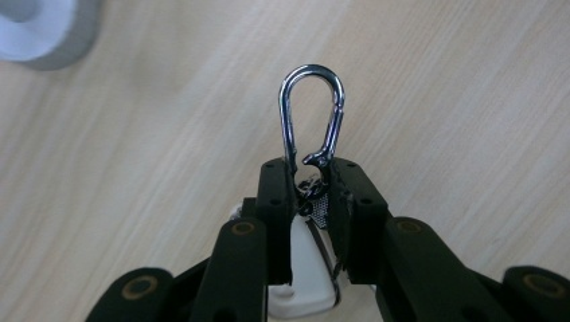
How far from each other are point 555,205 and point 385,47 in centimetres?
12.3

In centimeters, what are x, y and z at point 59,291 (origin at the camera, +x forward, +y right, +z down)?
(16.4, -12.8, 7.4)

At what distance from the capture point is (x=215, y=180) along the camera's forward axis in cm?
15.6

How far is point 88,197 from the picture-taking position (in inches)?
6.27

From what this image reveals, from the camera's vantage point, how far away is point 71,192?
0.159m

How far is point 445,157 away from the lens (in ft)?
0.500

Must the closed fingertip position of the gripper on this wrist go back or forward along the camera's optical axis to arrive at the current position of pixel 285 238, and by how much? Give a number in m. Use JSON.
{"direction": "back", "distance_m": 0.036}

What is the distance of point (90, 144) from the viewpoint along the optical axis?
6.17 inches

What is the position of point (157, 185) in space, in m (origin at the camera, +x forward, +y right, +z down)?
(0.158, -0.069, 0.013)

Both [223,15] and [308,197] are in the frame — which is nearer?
[308,197]

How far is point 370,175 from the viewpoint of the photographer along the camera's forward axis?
15.4 centimetres

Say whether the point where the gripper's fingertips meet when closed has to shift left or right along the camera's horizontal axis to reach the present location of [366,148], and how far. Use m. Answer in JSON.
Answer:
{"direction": "right", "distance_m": 0.033}

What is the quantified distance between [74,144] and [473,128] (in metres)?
0.212

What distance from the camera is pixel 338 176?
0.094 metres

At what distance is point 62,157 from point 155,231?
0.064m

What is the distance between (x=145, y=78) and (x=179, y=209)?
0.237ft

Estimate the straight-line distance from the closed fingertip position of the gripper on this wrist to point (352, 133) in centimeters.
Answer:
5.2

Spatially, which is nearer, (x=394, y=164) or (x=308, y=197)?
(x=308, y=197)

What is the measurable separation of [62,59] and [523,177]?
0.246m

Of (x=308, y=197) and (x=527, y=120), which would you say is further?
(x=527, y=120)

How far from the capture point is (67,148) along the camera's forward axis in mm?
157

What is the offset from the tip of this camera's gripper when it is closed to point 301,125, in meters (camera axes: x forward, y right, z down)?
(0.039, -0.001, -0.026)

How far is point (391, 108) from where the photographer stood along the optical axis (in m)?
0.151

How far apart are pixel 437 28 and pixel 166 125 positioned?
149 millimetres

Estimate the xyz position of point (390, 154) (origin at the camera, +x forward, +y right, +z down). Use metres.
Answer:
(0.153, 0.055, -0.003)
